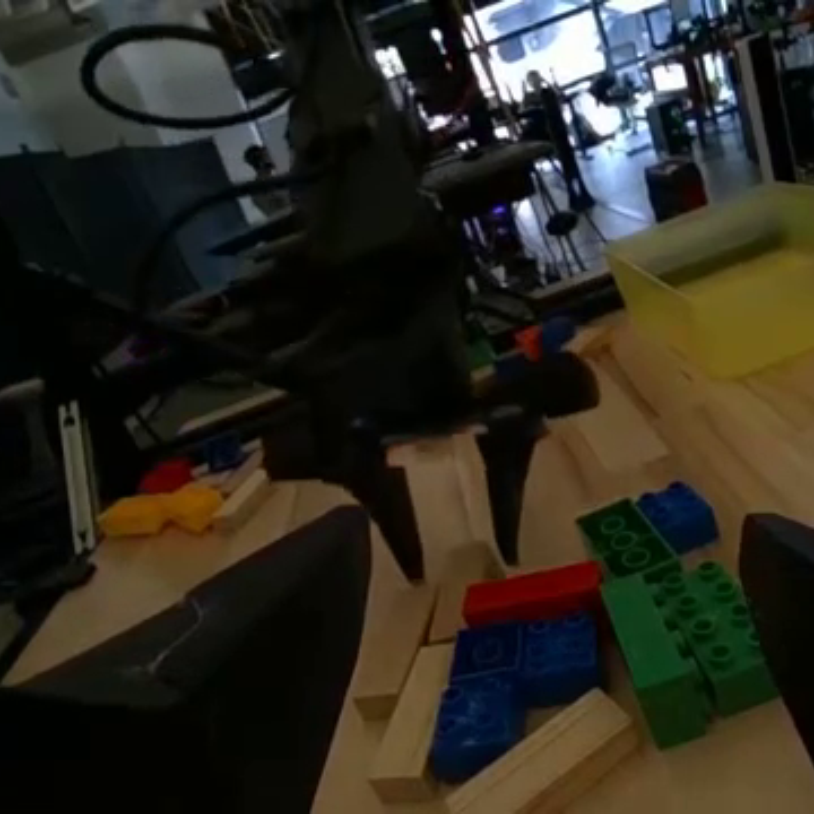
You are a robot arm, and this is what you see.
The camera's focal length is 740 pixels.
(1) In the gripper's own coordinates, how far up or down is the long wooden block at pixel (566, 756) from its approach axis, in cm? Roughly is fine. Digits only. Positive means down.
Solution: 16
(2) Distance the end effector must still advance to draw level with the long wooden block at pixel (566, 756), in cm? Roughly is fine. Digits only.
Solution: 11
